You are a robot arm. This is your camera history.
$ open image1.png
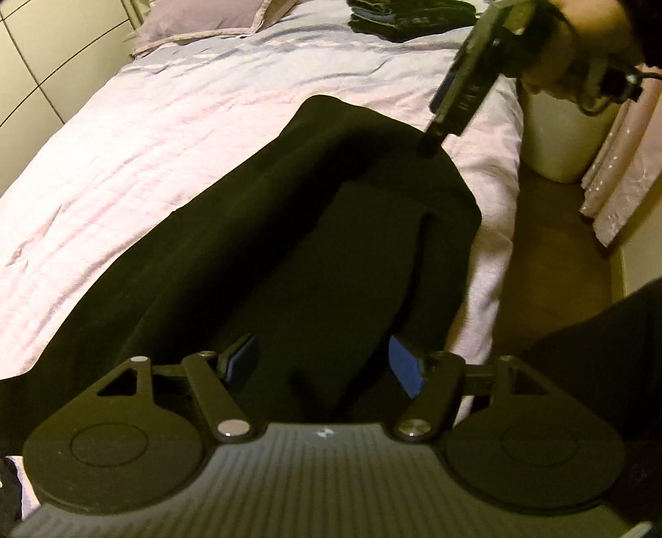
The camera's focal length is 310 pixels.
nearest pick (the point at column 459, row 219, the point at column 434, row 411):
The point at column 434, row 411.
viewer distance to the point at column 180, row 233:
33.2 centimeters.
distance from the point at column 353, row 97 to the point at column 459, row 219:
33.0 centimeters.
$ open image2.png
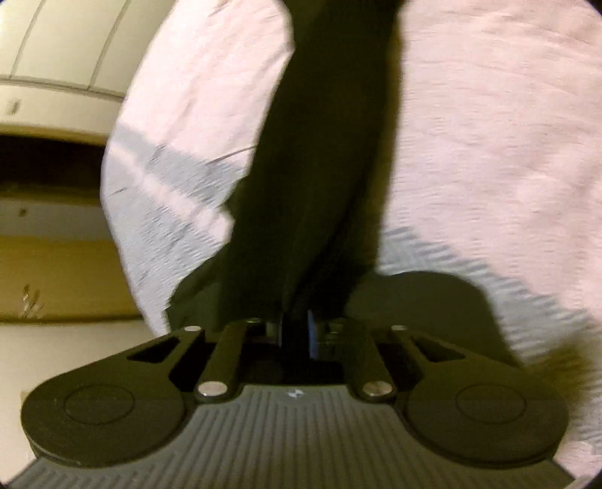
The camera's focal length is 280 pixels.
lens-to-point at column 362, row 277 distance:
17.2 centimeters.
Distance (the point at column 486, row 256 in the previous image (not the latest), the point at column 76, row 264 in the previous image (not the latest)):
57.3 centimeters.
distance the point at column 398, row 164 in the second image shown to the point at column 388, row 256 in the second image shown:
5.9 centimeters.
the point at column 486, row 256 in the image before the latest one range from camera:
28.4 centimeters.
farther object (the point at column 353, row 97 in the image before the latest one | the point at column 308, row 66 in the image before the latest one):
The point at column 308, row 66 in the image before the latest one.
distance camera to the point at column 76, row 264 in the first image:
37.7 centimeters.
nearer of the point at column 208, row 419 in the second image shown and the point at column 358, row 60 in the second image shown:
The point at column 208, row 419 in the second image shown.
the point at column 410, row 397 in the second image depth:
5.9 centimeters.
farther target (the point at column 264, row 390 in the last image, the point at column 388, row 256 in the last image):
The point at column 388, row 256 in the last image.
